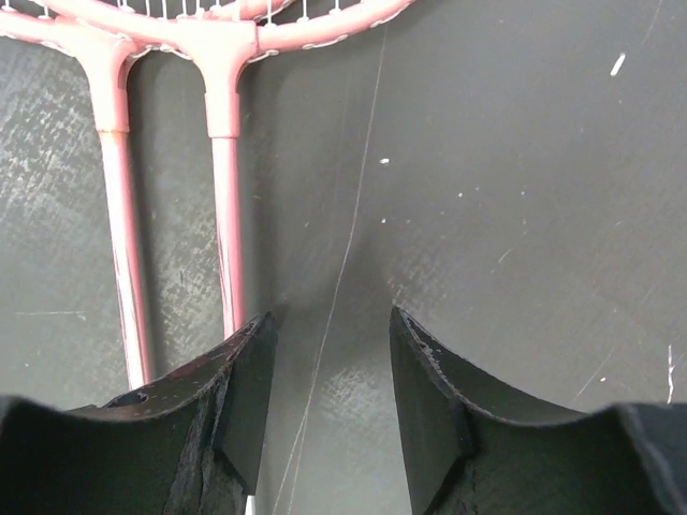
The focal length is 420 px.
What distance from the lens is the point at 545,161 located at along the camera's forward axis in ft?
0.499

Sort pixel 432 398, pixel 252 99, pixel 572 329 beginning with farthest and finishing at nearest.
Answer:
pixel 572 329 → pixel 252 99 → pixel 432 398

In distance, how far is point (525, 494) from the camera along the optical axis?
51 millimetres

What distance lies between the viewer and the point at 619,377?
176 mm

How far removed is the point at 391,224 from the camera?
0.150 meters

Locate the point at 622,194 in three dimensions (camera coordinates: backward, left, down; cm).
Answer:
(-15.9, -10.6, -2.5)

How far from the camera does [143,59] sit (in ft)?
0.422

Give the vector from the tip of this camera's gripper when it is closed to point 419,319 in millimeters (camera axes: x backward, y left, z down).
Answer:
(-10, -32, 2)

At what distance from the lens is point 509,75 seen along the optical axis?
144 mm

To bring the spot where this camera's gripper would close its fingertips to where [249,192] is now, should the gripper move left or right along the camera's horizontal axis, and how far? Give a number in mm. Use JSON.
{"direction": "left", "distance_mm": 28}

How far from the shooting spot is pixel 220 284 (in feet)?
0.481

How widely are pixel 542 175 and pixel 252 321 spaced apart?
115mm

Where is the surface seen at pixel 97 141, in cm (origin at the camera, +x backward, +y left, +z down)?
(-13.2, 7.8, -3.8)

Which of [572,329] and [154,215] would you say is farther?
[572,329]

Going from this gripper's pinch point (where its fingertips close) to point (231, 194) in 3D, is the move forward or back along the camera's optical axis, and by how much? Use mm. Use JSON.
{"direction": "back", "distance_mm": 19}

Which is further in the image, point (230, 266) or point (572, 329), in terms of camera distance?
point (572, 329)

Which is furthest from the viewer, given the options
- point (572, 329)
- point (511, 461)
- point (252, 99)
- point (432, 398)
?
point (572, 329)

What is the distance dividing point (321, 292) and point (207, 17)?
9.3cm

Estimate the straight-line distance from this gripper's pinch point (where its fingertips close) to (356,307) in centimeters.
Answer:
1.1

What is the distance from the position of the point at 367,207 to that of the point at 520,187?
2.24 inches

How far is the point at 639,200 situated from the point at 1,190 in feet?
0.735

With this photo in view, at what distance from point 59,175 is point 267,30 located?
0.080 metres

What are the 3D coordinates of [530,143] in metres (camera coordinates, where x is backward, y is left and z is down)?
(-0.150, -0.067, -0.042)

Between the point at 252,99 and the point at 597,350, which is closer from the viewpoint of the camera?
the point at 252,99

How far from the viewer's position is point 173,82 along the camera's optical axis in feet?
0.430

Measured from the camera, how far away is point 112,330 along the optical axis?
14.6 centimetres

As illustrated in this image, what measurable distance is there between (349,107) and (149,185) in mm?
70
